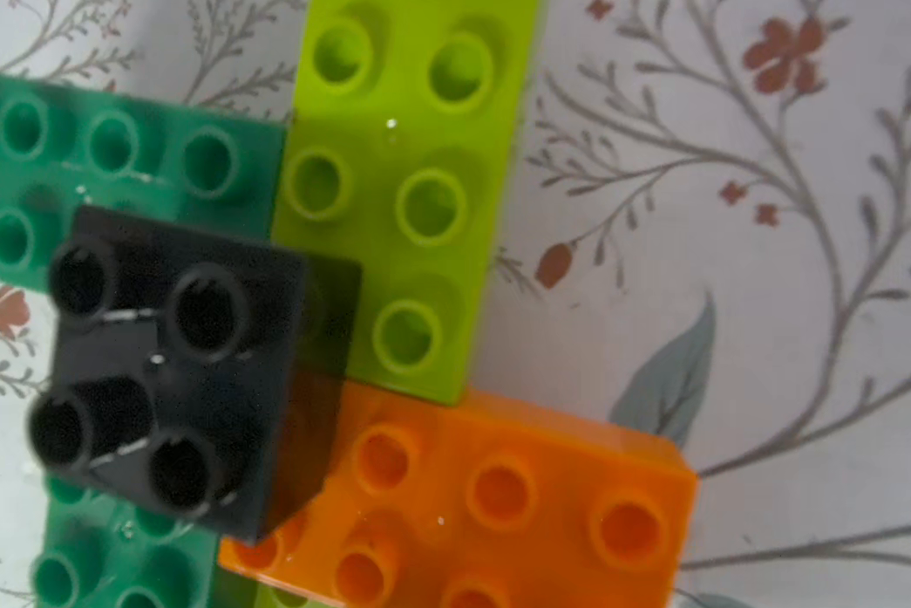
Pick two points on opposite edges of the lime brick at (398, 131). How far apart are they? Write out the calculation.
Real size ≈ 3.0 cm
Opposite edges: (294, 114), (511, 151)
Size in pixels = √((511 - 294)² + (151 - 114)²) = 220 px
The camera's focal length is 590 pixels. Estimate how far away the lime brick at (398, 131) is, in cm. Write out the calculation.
Distance = focal length · real size / size in pixels = 590 · 3.0 / 220 = 8.0 cm
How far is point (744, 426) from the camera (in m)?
0.11
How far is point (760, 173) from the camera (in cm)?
10.4
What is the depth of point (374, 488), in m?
0.08
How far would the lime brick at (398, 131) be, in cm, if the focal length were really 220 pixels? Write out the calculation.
Distance = focal length · real size / size in pixels = 220 · 3.0 / 220 = 3.0 cm
